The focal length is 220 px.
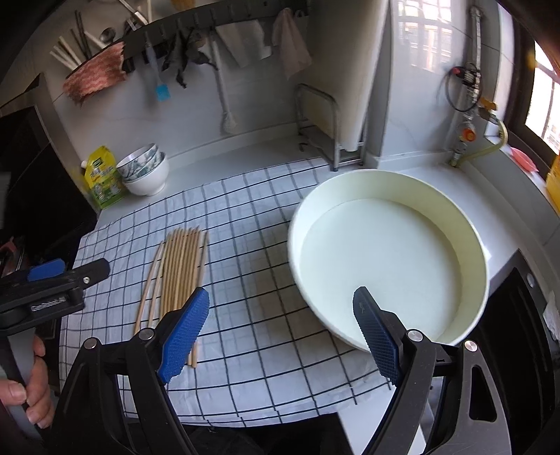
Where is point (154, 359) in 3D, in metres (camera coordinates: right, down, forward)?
(-0.047, 0.045, 0.061)

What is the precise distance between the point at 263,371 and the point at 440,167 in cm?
62.8

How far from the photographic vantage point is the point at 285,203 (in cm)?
40.7

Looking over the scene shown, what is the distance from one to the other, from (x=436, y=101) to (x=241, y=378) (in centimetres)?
64.4

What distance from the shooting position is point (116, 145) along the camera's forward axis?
1.410 ft

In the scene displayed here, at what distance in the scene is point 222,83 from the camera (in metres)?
0.418

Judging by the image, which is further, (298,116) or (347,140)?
(298,116)

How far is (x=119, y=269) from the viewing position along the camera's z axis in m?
0.351

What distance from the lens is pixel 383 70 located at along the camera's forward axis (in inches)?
10.75

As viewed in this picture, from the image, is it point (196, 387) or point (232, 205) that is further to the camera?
point (232, 205)

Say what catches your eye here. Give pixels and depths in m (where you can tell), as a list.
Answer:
- big cream basin (482, 280)
- chopsticks (178, 269): 0.334 m

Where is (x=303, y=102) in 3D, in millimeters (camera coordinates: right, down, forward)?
(60, -358, 480)

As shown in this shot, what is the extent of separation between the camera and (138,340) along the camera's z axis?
6.3 centimetres

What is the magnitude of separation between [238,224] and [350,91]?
32.2 centimetres

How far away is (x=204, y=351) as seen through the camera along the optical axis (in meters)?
0.252

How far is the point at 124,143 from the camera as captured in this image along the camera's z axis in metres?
0.438

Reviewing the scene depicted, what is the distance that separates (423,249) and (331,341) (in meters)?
0.198

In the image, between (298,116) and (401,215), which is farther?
(298,116)
